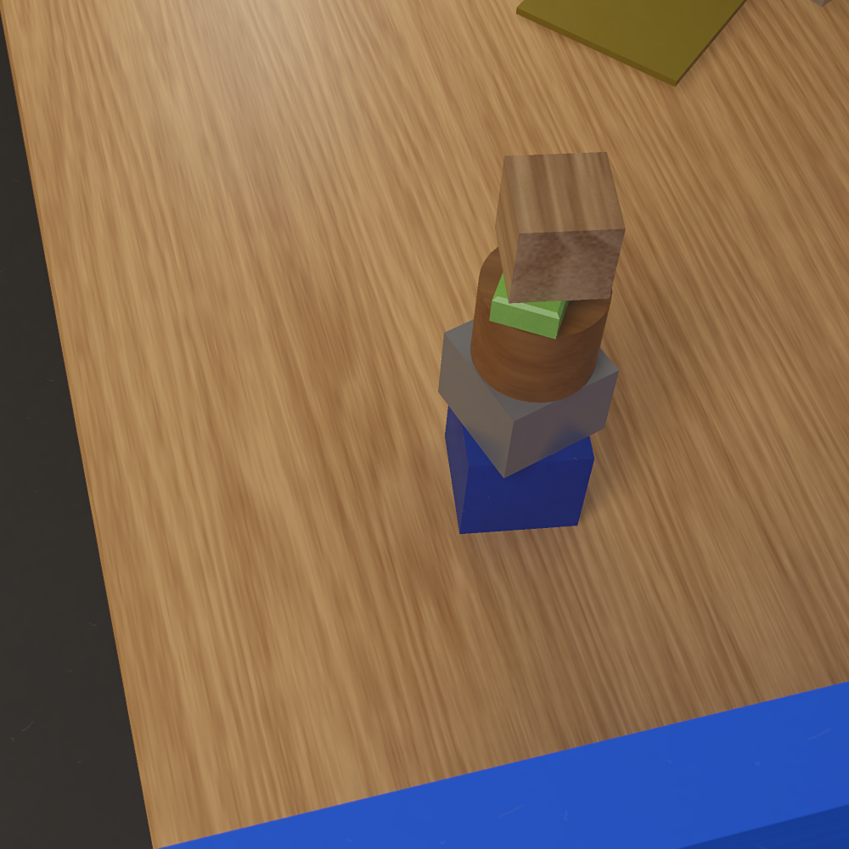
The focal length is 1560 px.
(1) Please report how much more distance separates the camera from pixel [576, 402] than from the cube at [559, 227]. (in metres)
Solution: 0.082 m
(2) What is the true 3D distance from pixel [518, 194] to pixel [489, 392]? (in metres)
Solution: 0.095 m
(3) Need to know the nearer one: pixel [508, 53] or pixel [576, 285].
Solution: pixel [576, 285]
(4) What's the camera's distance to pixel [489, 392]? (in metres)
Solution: 0.607 m
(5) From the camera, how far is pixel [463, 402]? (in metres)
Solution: 0.634 m
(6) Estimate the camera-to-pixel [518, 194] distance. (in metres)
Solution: 0.541 m
